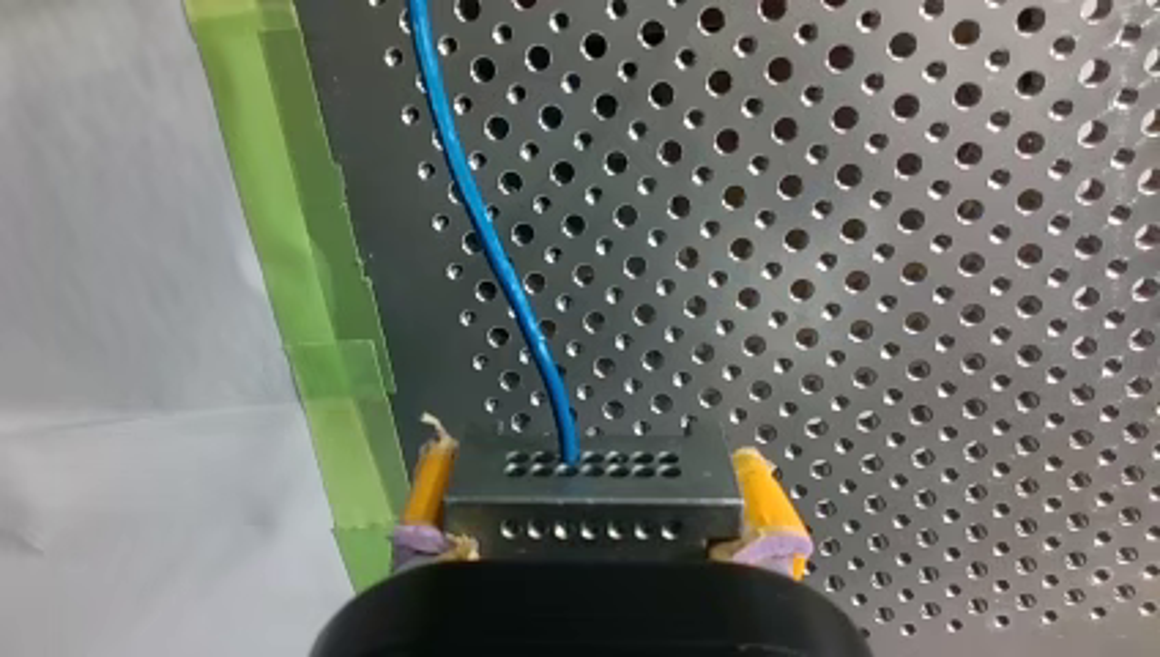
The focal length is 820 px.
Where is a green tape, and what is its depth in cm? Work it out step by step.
Position in the image: (288, 176)
Edge pixels: (270, 295), (360, 270)
Apparent span = √((360 − 270)² + (295 − 270)²) = 93 px
True span ≈ 3.8 cm
Distance = focal length × true span / apparent span = 820 × 3.8 / 93 = 33.5 cm
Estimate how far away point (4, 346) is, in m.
0.35
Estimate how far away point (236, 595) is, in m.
0.39
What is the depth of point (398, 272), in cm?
32.2
